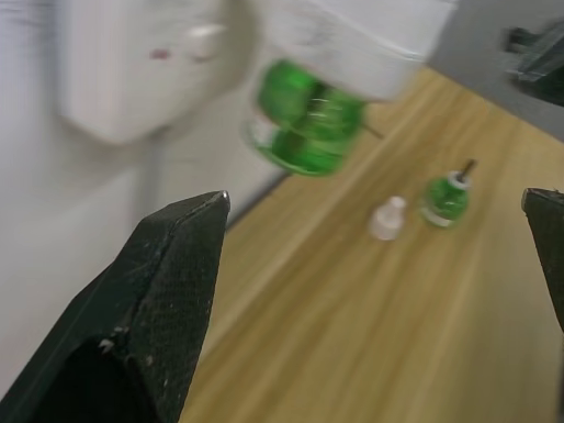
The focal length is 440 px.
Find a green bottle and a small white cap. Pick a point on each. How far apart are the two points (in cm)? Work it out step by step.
Green bottle: pixel (446, 198), depth ≈ 42.3 cm
Small white cap: pixel (387, 220), depth ≈ 39.1 cm
Offset in the image plane ≈ 6.3 cm
Depth offset = 42.3 - 39.1 = 3.2 cm
Total distance = √(offset in the image plane² + depth offset²) = √(6.3² + 3.2²) = 7.1 cm
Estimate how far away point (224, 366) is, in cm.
27.1
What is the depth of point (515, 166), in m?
0.55
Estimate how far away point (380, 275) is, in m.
0.36
